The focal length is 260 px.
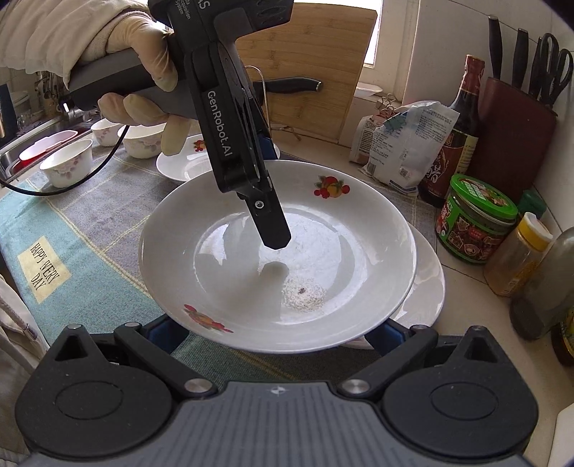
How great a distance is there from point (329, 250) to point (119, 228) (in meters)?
0.24

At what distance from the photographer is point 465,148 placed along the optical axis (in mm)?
303

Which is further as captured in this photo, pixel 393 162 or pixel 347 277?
pixel 393 162

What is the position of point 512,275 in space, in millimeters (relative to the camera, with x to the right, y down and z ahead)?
(274, 40, 232)

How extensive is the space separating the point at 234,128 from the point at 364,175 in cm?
35.3

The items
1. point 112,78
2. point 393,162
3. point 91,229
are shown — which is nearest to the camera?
point 112,78

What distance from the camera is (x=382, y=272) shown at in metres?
0.14

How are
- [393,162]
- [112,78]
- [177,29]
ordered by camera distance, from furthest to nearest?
[393,162], [112,78], [177,29]

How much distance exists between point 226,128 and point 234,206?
8.1 cm

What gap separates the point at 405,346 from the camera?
0.237ft

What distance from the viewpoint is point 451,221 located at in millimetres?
287

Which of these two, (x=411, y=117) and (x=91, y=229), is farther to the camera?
(x=411, y=117)

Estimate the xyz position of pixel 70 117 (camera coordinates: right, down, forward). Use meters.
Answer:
(-0.695, -0.411, 0.619)

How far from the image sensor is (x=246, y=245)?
0.17 metres

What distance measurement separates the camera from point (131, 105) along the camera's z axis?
0.14 m

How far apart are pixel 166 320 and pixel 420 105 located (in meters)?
0.40

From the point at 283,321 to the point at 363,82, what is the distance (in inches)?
21.79

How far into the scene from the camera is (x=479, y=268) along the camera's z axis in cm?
28.0

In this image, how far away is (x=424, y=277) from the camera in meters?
0.23

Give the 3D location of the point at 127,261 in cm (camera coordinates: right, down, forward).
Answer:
(-15.3, 2.0, 24.0)

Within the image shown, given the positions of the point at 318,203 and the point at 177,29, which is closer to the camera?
the point at 177,29

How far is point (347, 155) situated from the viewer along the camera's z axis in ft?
1.54

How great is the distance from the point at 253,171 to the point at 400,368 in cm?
9.2
